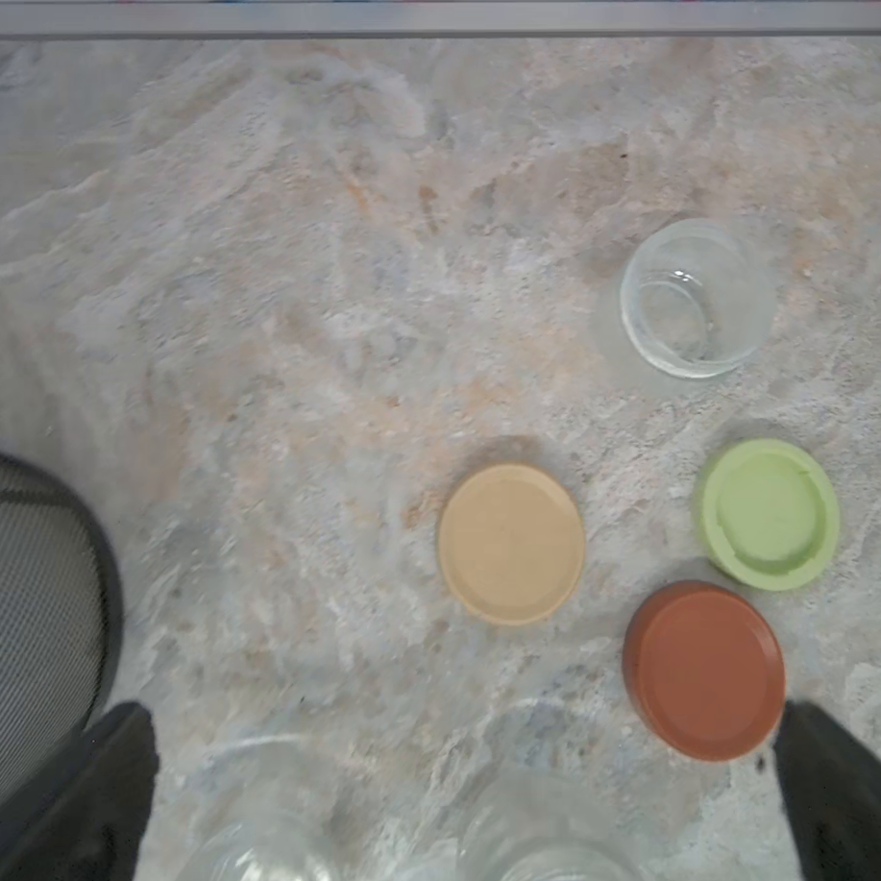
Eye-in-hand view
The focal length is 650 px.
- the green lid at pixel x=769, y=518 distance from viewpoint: 14.8 inches
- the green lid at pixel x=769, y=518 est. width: 3.3 inches
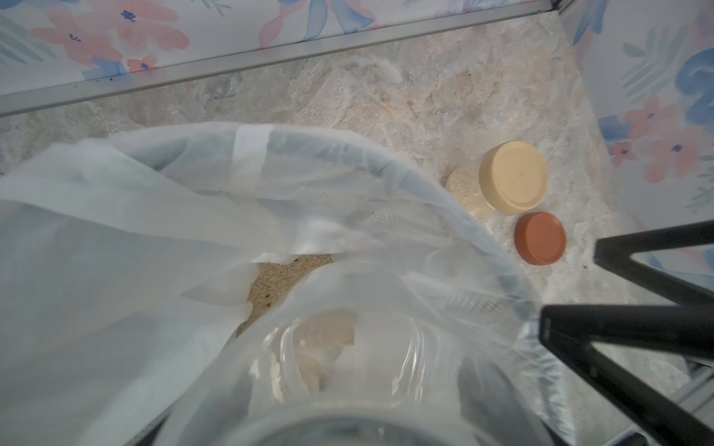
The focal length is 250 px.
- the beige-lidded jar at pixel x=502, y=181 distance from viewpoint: 11.5 inches
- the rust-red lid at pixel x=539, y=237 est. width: 3.4 inches
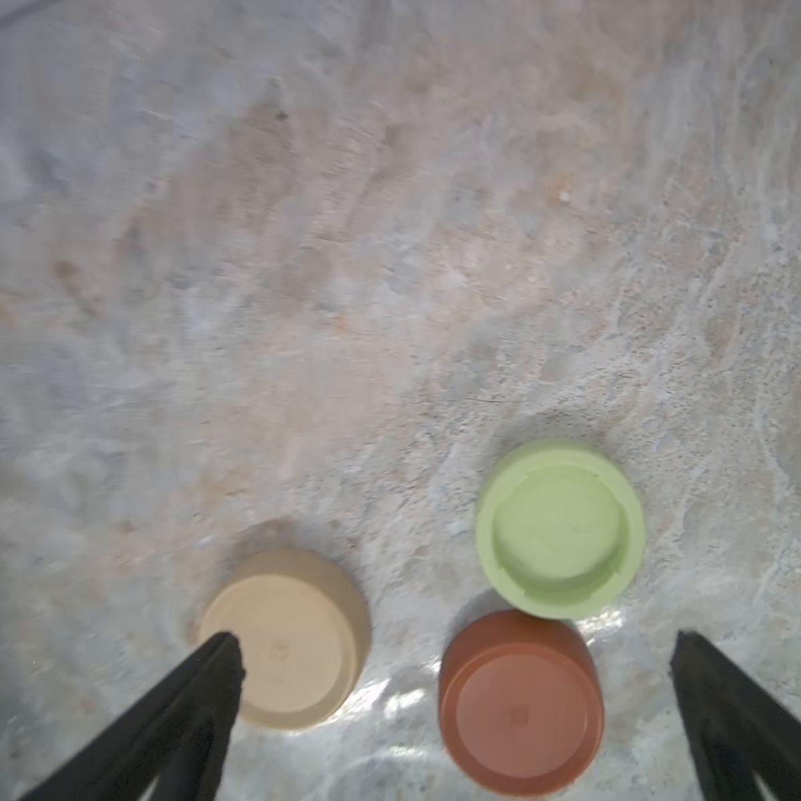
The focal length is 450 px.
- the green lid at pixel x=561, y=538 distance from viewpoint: 8.8 inches
